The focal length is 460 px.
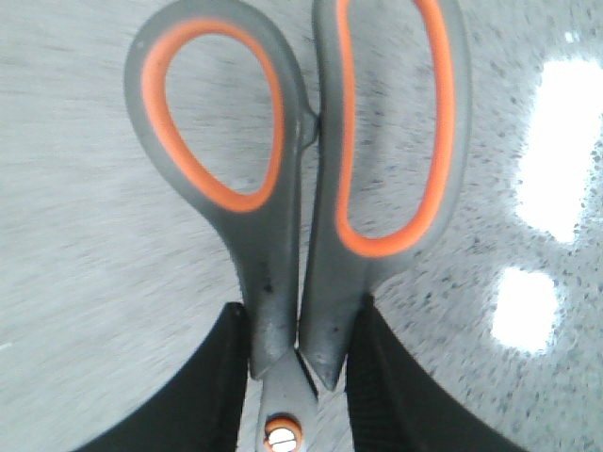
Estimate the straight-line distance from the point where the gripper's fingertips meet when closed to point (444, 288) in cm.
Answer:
11.3

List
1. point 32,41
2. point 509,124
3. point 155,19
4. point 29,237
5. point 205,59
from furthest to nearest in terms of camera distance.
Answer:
point 29,237 → point 32,41 → point 205,59 → point 509,124 → point 155,19

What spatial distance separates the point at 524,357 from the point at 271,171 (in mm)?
164

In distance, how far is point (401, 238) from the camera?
0.343 ft

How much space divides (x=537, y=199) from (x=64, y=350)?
0.262 metres

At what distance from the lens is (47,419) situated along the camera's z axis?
0.930 ft

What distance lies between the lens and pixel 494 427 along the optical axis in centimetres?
21.5

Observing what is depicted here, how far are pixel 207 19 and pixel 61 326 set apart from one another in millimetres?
236

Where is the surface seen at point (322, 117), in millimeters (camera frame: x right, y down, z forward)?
(4, -19, 100)

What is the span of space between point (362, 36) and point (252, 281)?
0.134 metres

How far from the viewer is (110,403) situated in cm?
26.9

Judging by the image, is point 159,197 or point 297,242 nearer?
point 297,242

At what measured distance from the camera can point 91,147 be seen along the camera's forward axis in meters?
0.243

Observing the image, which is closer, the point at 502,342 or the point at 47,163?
the point at 502,342

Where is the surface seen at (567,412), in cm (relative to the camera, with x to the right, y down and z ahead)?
(11.6, 9.0, 20.5)

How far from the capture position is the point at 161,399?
74mm

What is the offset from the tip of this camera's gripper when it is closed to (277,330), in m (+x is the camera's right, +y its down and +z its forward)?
(-0.006, -0.003, -0.004)

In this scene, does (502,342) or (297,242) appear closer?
(297,242)

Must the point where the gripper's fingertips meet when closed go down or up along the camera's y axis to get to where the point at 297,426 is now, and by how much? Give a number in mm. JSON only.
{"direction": "down", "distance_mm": 23}

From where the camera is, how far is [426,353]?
217 millimetres

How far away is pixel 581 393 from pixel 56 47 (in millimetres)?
296

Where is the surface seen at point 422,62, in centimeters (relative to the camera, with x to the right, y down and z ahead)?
(5.1, -6.1, 19.6)

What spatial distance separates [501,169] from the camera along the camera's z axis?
196 mm

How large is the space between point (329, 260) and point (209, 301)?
150 mm

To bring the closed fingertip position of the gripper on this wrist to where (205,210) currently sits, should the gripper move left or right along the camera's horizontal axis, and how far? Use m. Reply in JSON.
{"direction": "left", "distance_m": 0.022}

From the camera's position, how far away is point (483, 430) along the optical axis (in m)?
0.068

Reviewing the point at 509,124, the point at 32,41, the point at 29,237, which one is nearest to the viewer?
the point at 509,124
